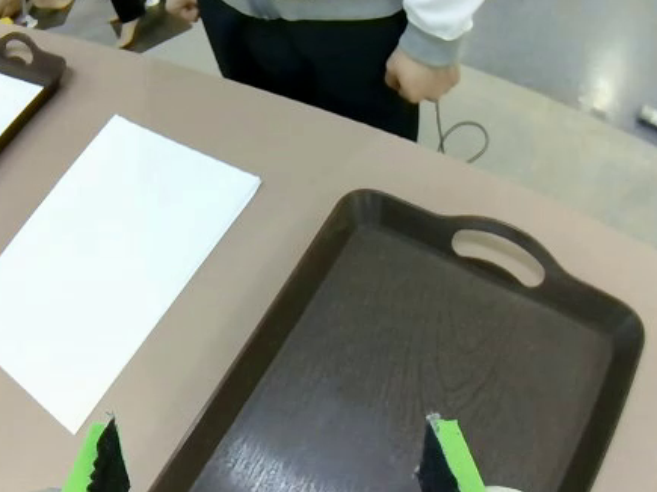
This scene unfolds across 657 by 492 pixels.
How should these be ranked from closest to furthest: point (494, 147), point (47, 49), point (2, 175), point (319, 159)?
point (319, 159) < point (2, 175) < point (47, 49) < point (494, 147)

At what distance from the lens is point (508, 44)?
185.8 cm

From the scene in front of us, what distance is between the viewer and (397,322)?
0.44 metres

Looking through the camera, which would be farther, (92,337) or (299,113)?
(299,113)

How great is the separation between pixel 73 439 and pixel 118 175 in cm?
28.1

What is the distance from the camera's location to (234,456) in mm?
398

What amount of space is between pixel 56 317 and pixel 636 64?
2.12m

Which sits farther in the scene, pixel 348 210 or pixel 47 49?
pixel 47 49

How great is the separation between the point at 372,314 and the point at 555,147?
1412mm

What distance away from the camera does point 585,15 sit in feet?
6.35

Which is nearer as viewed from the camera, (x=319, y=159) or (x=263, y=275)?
(x=263, y=275)

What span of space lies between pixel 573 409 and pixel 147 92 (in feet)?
1.84

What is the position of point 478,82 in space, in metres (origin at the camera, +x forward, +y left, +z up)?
(1.771, -0.521, 0.562)

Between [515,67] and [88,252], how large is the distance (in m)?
1.71

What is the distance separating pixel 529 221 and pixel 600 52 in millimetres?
1763

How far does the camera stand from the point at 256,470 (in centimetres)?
39.1

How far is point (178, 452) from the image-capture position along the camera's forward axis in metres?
0.38

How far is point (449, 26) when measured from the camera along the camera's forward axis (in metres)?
0.57

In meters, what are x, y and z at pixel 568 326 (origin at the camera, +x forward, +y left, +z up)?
(0.426, -0.204, -0.066)

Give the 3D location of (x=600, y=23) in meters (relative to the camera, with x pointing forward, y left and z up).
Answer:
(1.911, -1.133, 0.912)

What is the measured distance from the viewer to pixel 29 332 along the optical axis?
1.539 ft

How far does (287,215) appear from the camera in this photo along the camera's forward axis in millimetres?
505

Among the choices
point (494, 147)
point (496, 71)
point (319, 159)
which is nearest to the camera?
point (319, 159)
